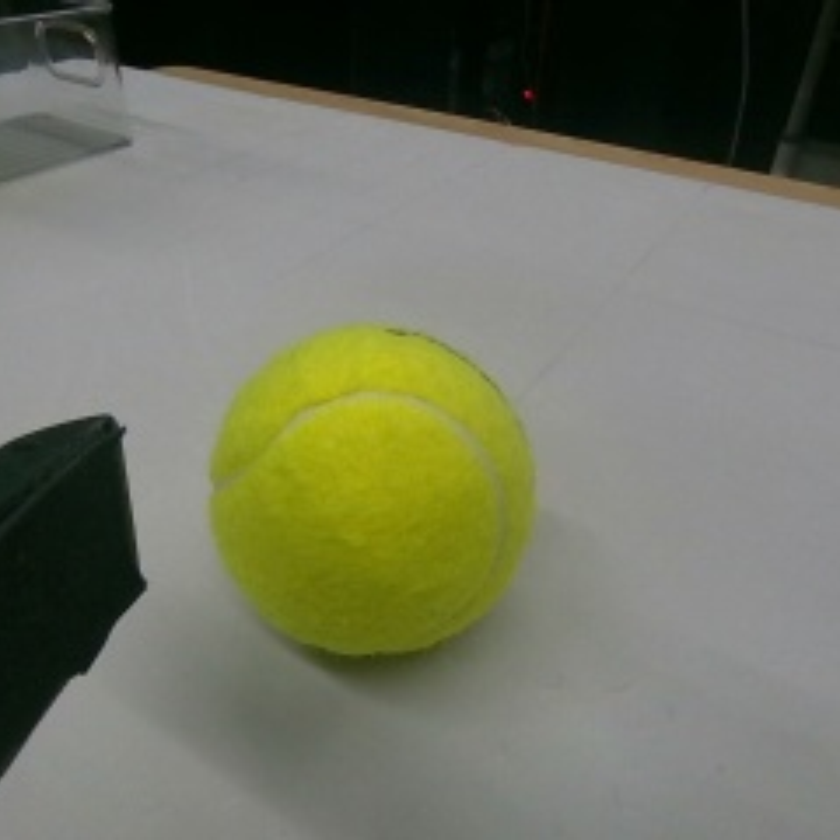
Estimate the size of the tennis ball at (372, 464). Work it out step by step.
Real span: about 6.0 cm
Edges: (372, 327), (372, 652)
Span in the image = 652 - 327 = 325 px
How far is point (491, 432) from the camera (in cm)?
13.8
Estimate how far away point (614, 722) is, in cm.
15.2
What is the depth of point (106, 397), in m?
0.237
